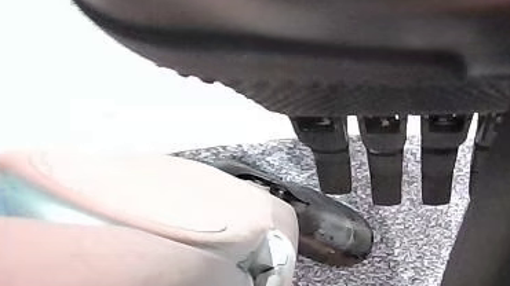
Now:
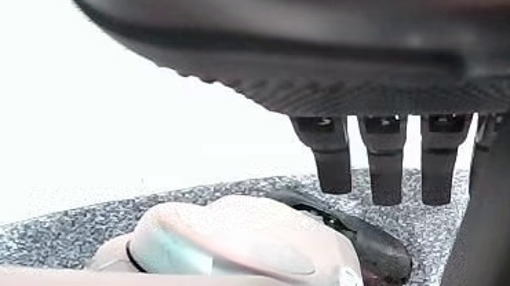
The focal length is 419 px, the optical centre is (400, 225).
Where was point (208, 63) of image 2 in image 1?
on the gripper
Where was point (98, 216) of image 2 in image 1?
hidden
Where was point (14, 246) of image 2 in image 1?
out of view
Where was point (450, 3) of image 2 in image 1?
on the gripper
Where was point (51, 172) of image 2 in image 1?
out of view
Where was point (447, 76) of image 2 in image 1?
on the gripper
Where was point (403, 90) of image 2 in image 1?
on the gripper
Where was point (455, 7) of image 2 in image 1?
on the gripper
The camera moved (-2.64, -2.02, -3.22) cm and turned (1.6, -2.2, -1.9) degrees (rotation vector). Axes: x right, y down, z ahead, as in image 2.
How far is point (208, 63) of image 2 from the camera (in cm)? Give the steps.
Match in image 1: it moves with the camera, so can't triangulate
Depth: about 6.5 cm
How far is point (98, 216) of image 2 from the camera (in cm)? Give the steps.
Match in image 1: hidden, so can't triangulate
Depth: about 43.5 cm
